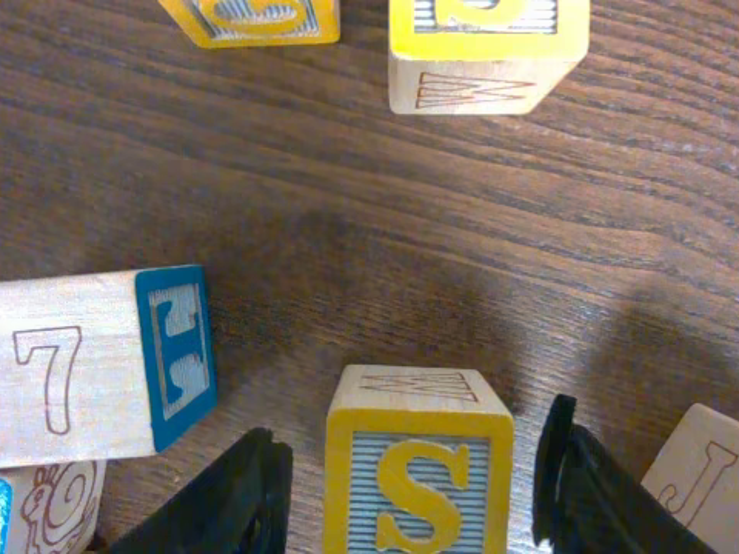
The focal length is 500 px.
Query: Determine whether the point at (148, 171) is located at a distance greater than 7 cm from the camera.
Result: Yes.
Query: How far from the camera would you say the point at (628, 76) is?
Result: 10.6 cm.
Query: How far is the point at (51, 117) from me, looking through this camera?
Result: 11.1 cm.
